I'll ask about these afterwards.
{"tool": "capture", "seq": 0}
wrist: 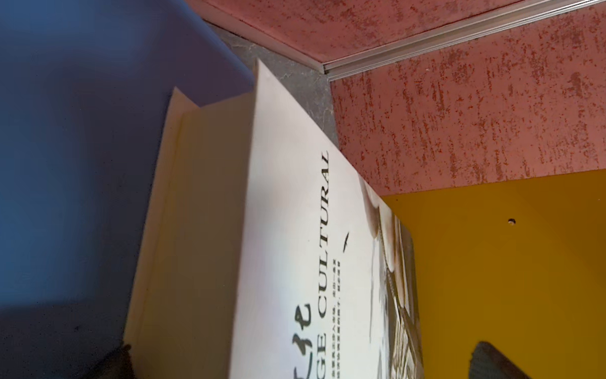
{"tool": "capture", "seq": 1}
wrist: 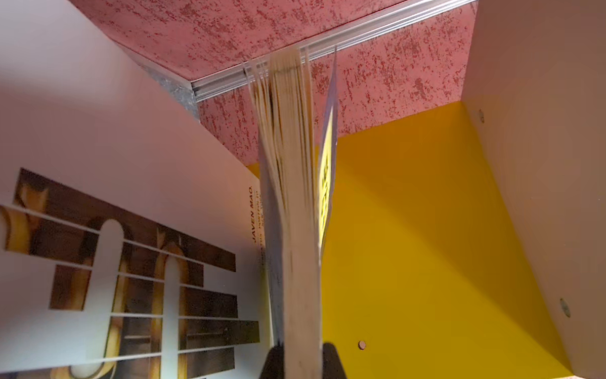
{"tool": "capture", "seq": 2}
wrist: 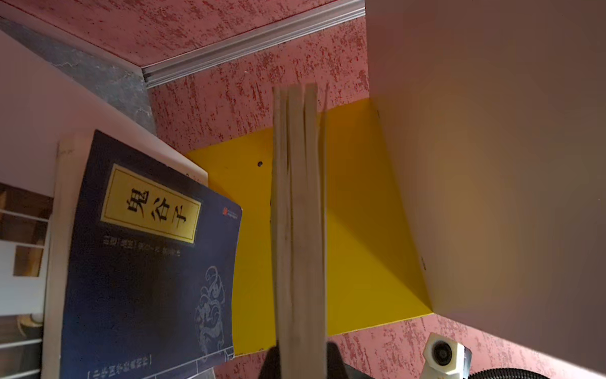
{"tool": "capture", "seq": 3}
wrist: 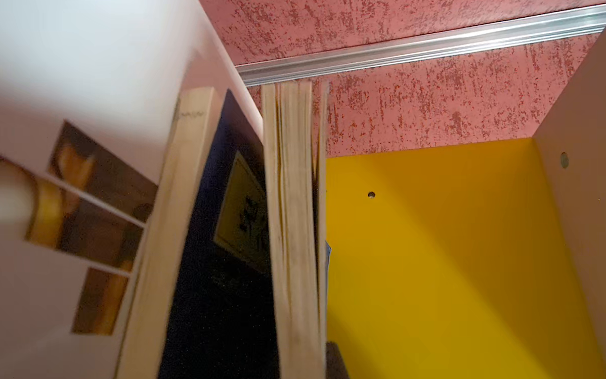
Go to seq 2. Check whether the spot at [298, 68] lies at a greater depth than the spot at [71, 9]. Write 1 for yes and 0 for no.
1

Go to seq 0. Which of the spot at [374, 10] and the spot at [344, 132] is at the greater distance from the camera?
The spot at [344, 132]

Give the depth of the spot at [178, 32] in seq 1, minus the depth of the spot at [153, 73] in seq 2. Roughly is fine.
-21 centimeters

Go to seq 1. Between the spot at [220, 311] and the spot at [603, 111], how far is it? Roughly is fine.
19 centimeters

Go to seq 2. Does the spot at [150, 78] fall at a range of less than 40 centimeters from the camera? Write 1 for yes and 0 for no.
0

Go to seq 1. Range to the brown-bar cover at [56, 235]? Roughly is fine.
11 centimeters

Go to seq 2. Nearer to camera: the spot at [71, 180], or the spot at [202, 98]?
The spot at [71, 180]

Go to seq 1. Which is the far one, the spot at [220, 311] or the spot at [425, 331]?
The spot at [425, 331]

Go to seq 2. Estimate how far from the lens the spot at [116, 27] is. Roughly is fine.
55 centimeters

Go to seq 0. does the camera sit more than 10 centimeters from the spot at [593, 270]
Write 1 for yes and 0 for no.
1

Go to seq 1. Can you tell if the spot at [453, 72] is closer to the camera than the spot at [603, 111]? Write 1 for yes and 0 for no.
0

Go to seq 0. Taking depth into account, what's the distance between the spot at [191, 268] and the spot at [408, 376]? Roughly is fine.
21 centimeters

